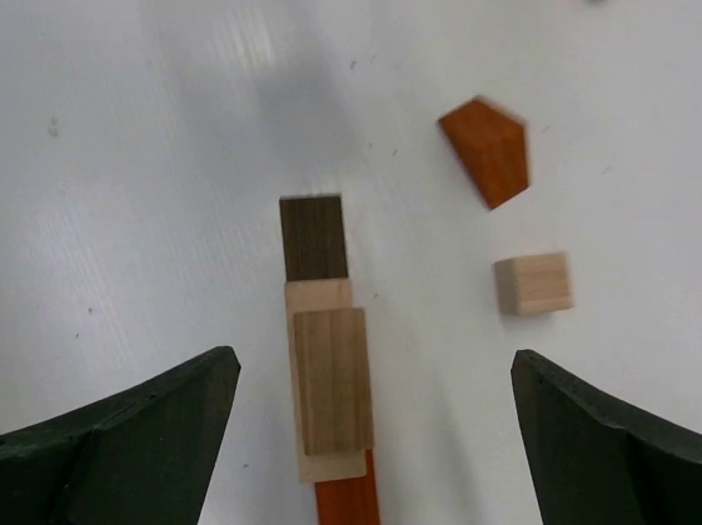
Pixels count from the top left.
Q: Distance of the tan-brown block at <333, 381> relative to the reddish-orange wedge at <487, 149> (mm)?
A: Around 138 mm.
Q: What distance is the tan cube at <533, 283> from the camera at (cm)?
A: The depth is 24.7 cm.
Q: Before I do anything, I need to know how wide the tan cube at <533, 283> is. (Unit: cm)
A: I'd say 3.9 cm.
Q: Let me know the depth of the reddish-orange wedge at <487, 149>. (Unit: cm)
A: I'd estimate 24.5 cm.
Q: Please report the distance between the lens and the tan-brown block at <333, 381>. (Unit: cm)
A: 19.7 cm from the camera.
